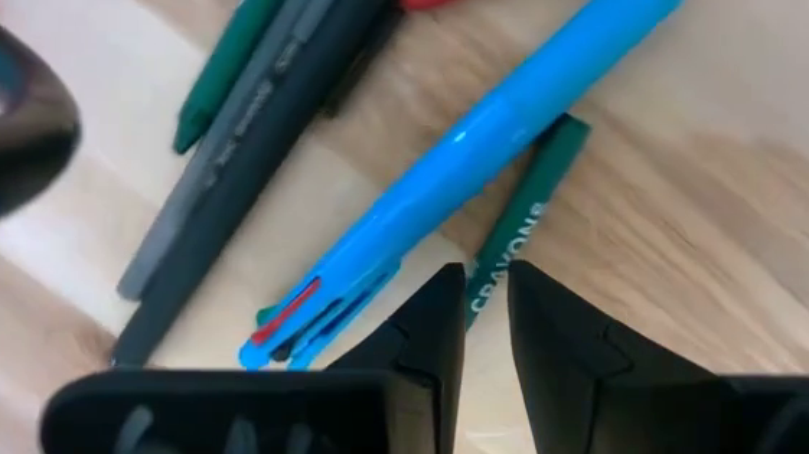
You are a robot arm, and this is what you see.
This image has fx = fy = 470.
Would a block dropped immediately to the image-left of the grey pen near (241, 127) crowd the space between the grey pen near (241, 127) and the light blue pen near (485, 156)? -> no
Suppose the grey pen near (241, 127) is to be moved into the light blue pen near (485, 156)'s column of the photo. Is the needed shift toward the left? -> no
